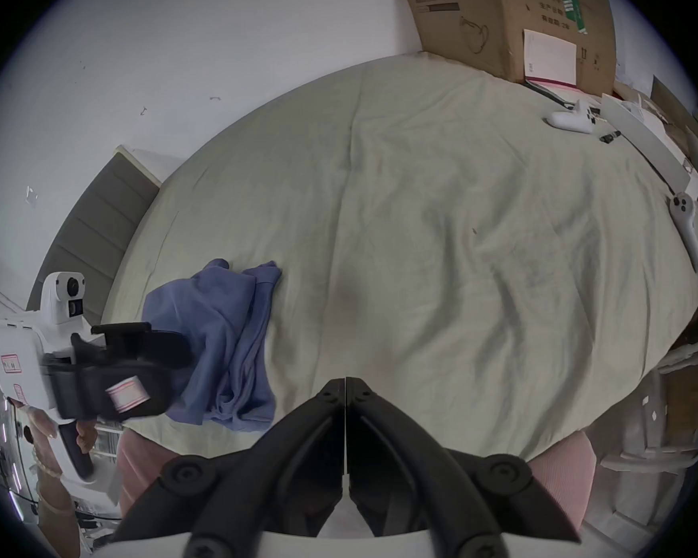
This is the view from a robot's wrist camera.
Between pixel <476, 314> and pixel <508, 266>, how far is it? (in centimeters) 5.1
Estimate the true distance between pixel <396, 379> and pixel <154, 189>. (in centimeters) 141.1
Could you estimate how far pixel <508, 266> is from the camera? (in centimeters) 15.6
What's the range from the camera to pixel <154, 189>? (in centimeters) 86.4
Pixel <467, 313> vs pixel <303, 355>: is the first one farther from the camera? True or false? false
Give me the depth of pixel <387, 357>. (in centimeters) 15.9
Along the viewing direction, how far away is pixel <476, 314>? (in centimeters) 15.0
